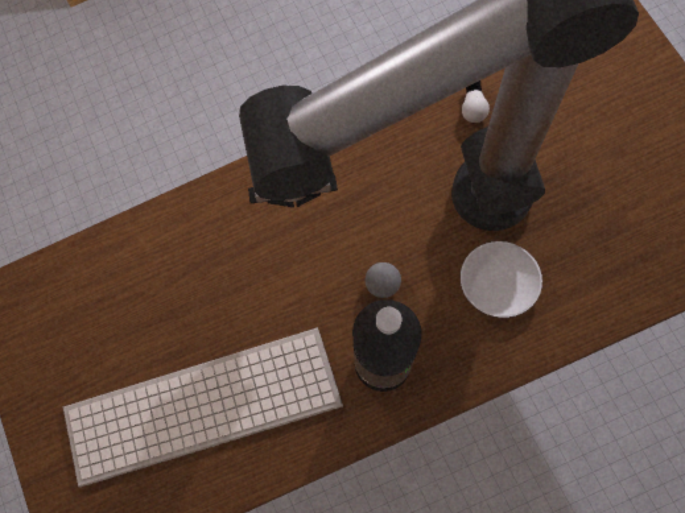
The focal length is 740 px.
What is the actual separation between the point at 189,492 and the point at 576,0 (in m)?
0.861

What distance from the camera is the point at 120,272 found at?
4.086 feet

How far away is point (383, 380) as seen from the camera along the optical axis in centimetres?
106.2

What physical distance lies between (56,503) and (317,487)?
3.078 ft

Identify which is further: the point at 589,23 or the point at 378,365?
the point at 378,365

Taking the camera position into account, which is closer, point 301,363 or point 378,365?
point 378,365

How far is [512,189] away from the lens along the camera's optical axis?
111.1 cm

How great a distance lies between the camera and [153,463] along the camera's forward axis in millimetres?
1134

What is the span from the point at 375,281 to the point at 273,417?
0.264 m

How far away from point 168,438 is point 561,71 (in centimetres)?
76.5

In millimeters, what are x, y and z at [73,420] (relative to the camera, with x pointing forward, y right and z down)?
(1156, -432, 264)

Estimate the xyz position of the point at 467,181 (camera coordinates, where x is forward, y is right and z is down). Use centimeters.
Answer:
(124.1, 20.2, -12.2)

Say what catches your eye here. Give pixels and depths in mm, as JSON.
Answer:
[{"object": "ball", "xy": [383, 280], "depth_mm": 1171}, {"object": "keyboard", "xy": [201, 406], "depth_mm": 1155}, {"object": "bulb", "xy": [475, 104], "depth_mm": 1272}, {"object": "bowl", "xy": [500, 278], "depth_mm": 1221}]

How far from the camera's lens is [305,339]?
1.185m

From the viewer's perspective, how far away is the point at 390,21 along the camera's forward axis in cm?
238.8

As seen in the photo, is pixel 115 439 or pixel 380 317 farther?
pixel 115 439

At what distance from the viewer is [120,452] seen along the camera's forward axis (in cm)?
113.5

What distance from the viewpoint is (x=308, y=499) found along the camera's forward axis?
1.949 metres
